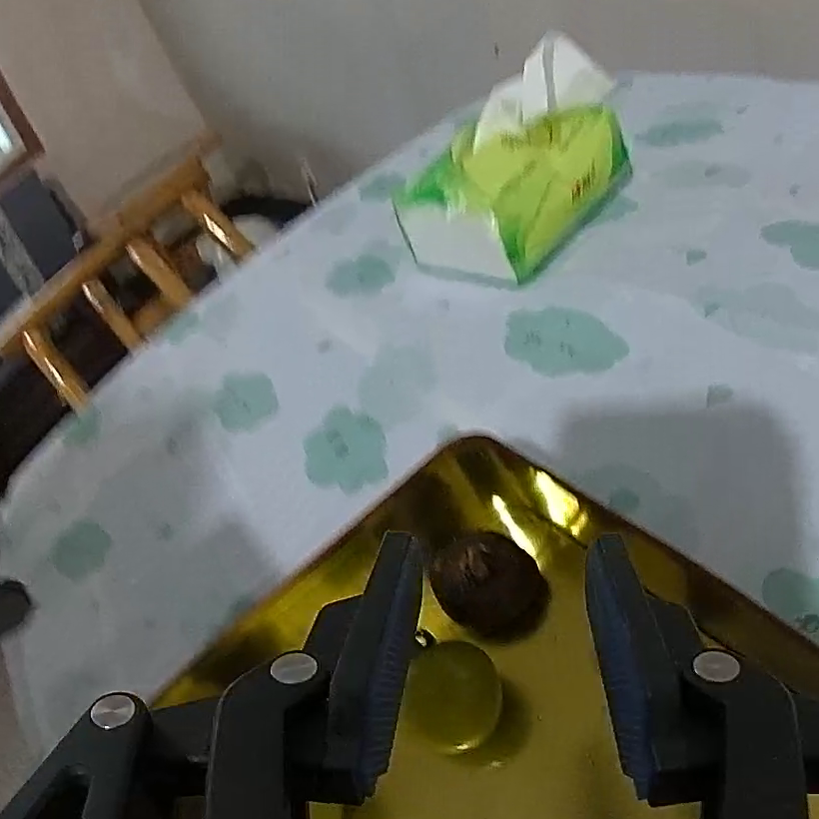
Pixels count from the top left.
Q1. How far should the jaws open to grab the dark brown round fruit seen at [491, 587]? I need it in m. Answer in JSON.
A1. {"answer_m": 0.034}

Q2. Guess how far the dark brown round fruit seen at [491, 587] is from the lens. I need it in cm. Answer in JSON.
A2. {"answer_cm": 19.4}

